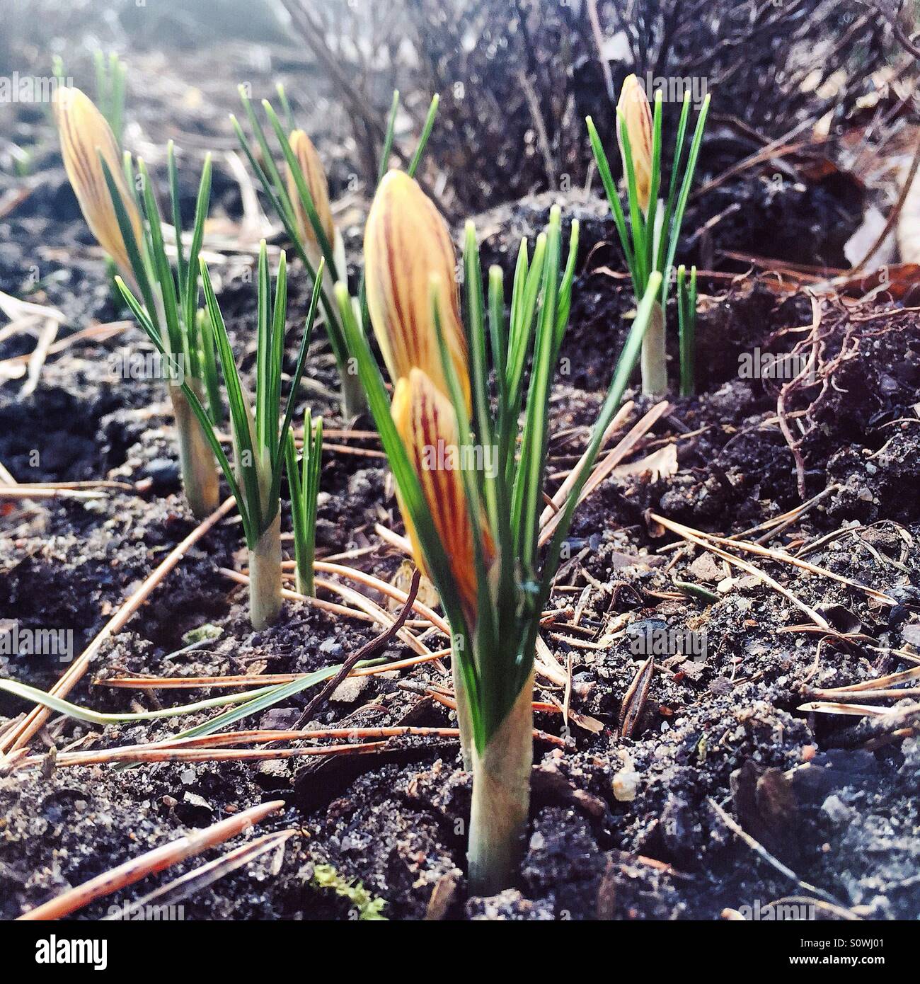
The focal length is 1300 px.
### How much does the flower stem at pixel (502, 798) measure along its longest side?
26 mm

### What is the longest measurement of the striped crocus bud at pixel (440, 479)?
28 mm

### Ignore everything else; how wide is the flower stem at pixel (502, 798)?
7 mm

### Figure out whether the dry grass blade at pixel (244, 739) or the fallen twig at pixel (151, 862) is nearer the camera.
The fallen twig

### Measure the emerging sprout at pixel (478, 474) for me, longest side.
76 mm

